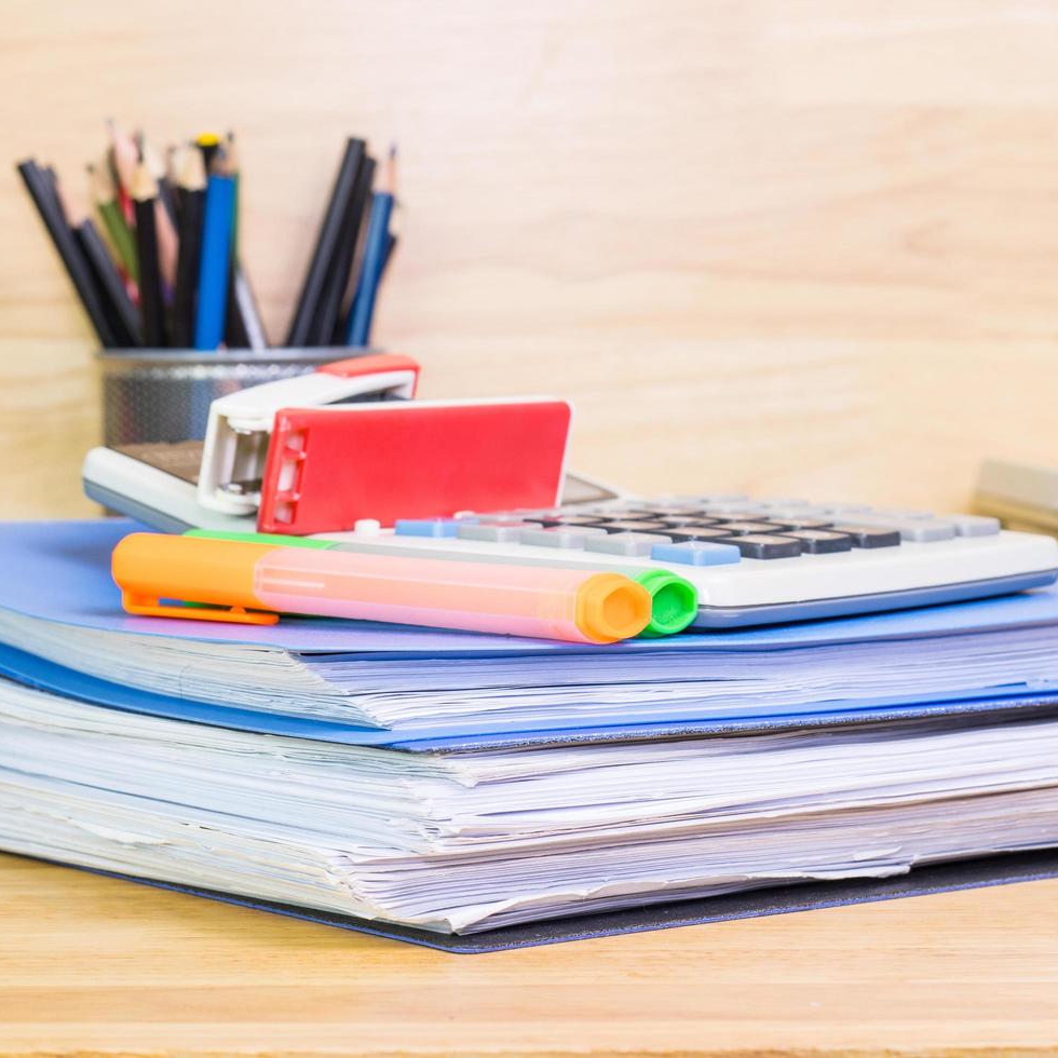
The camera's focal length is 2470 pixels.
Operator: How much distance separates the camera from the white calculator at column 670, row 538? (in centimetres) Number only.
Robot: 47.8
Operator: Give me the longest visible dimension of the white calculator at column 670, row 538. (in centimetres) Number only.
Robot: 19.0
